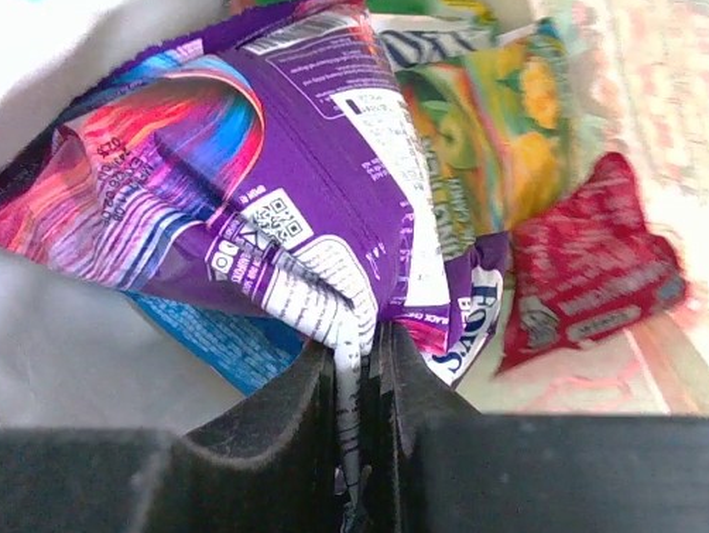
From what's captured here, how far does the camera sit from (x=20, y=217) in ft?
0.375

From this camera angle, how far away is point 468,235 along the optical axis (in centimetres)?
22.0

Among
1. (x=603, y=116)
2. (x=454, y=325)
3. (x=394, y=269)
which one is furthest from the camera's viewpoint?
(x=603, y=116)

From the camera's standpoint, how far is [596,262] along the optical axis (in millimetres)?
222

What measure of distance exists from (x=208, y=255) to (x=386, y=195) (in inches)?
1.73

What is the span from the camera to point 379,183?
0.423 ft

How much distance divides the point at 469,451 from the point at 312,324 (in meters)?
0.079

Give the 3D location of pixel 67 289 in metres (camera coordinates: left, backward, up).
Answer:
(0.083, -0.166, -0.007)

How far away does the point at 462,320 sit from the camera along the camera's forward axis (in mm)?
162

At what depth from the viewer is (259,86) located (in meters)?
0.128

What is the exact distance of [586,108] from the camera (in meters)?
0.237

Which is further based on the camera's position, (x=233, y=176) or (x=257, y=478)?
(x=233, y=176)

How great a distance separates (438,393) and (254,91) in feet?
0.259

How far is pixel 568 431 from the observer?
0.033 m

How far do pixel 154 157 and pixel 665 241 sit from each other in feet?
0.635

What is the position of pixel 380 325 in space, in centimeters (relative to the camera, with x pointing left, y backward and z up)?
(-0.6, -12.7, -1.4)

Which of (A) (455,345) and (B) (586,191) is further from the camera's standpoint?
(B) (586,191)

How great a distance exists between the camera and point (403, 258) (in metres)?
0.129

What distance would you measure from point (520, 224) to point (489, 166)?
0.099ft

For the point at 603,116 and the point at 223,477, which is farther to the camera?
the point at 603,116

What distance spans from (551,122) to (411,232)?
5.51 inches

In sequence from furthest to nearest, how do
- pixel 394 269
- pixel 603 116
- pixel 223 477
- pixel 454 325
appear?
pixel 603 116 > pixel 454 325 > pixel 394 269 > pixel 223 477

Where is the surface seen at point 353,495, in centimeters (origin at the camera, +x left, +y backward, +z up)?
(0.0, -10.4, -4.3)
